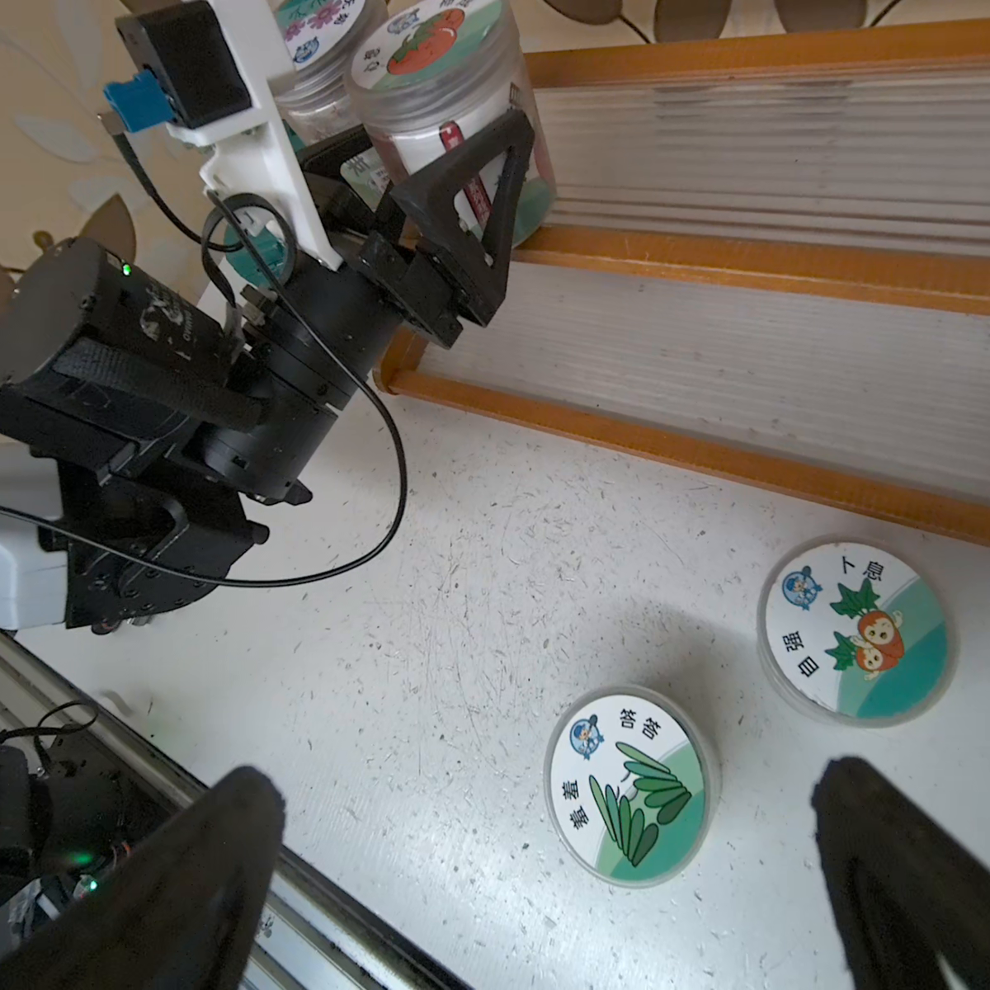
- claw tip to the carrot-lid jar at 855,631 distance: 21.9 centimeters.
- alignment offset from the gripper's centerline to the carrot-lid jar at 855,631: Right: 14.7 centimeters and down: 8.4 centimeters.
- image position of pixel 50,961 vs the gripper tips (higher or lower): Lower.
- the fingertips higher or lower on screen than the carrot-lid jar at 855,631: Lower.
